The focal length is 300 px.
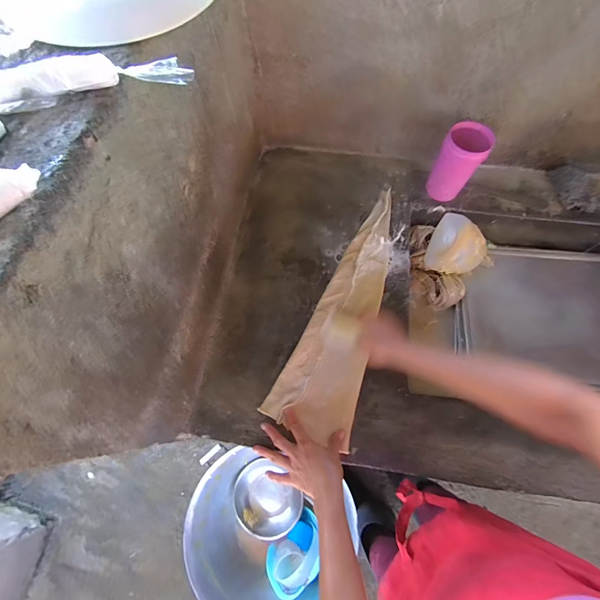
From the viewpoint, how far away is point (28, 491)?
1.126 meters

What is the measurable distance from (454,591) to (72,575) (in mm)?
1269

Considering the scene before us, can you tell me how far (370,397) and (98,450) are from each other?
16.00 inches

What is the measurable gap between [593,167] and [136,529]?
1709 mm

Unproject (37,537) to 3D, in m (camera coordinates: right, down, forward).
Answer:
(-0.887, 0.803, 1.011)

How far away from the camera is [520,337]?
2.282 feet

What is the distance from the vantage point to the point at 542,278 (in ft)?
2.360

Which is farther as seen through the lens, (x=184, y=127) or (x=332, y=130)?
(x=332, y=130)

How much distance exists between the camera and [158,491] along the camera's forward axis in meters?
1.091

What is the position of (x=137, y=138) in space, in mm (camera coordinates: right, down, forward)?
(-164, -163, 302)

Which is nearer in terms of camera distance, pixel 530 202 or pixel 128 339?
pixel 128 339

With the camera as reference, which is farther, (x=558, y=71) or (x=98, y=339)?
(x=558, y=71)

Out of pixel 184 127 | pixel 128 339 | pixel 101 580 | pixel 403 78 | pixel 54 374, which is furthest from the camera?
pixel 101 580

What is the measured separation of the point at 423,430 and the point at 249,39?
766 mm

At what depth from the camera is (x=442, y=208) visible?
69.4cm

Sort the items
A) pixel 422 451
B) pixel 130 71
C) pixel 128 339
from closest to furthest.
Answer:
pixel 130 71, pixel 128 339, pixel 422 451

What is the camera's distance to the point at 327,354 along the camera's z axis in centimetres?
55.9

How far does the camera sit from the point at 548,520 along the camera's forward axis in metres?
1.023

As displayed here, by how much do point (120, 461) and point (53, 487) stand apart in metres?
0.270

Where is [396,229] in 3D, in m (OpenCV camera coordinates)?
(0.209, -0.152, 0.646)

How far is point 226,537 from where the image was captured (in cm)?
98.0

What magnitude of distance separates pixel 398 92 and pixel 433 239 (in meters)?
0.311

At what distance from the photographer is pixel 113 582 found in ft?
3.292
